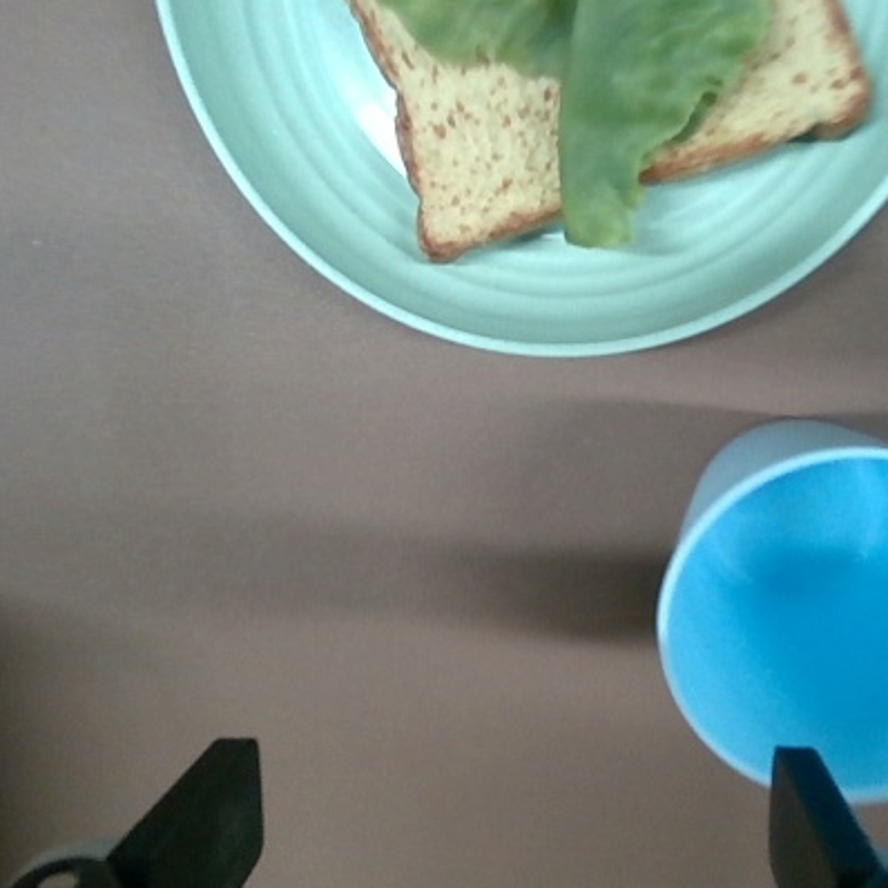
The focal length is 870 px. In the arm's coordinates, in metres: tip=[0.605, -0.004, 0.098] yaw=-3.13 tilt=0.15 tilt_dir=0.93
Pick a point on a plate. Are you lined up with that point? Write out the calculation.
Plate: pixel (288, 97)
Spot straight below the gripper: (570, 595)
Error right in the picture ≈ -0.070 m
Error up in the picture ≈ 0.144 m
Picture right, in the arm's axes = (cos(yaw), sin(yaw)) = (cos(-3.13), sin(-3.13)) = (-1.000, -0.012)
Picture up, in the arm's axes = (-sin(yaw), cos(yaw)) = (0.012, -1.000)
Move = error right × picture right + error up × picture up = -0.070 × (-1.000, -0.012) + 0.144 × (0.012, -1.000) = (0.072, -0.143) m
Goal = tip + move = (0.605, -0.004) + (0.072, -0.143) = (0.677, -0.147) m
Length of the move = √(0.072² + (-0.143)²) = 0.160 m
Lined up (within 0.02 m)? 0.160 ≥ 0.02, so no
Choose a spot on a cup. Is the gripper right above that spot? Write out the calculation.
Cup: pixel (860, 610)
Spot straight below the gripper: (570, 595)
Error right in the picture ≈ 0.083 m
Error up in the picture ≈ 0.003 m
Picture right, in the arm's axes = (cos(yaw), sin(yaw)) = (cos(-3.13), sin(-3.13)) = (-1.000, -0.012)
Picture up, in the arm's axes = (-sin(yaw), cos(yaw)) = (0.012, -1.000)
Move = error right × picture right + error up × picture up = 0.083 × (-1.000, -0.012) + 0.003 × (0.012, -1.000) = (-0.083, -0.004) m
Goal = tip + move = (0.605, -0.004) + (-0.083, -0.004) = (0.522, -0.008) m
Length of the move = √((-0.083)² + (-0.004)²) = 0.083 m
Lined up (within 0.02 m)? 0.083 ≥ 0.02, so no
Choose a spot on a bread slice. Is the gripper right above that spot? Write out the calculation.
Bread slice: pixel (471, 121)
Spot straight below the gripper: (570, 595)
Error right in the picture ≈ -0.019 m
Error up in the picture ≈ 0.134 m
Picture right, in the arm's axes = (cos(yaw), sin(yaw)) = (cos(-3.13), sin(-3.13)) = (-1.000, -0.012)
Picture up, in the arm's axes = (-sin(yaw), cos(yaw)) = (0.012, -1.000)
Move = error right × picture right + error up × picture up = -0.019 × (-1.000, -0.012) + 0.134 × (0.012, -1.000) = (0.021, -0.134) m
Goal = tip + move = (0.605, -0.004) + (0.021, -0.134) = (0.626, -0.138) m
Length of the move = √(0.021² + (-0.134)²) = 0.136 m
Lined up (within 0.02 m)? 0.136 ≥ 0.02, so no
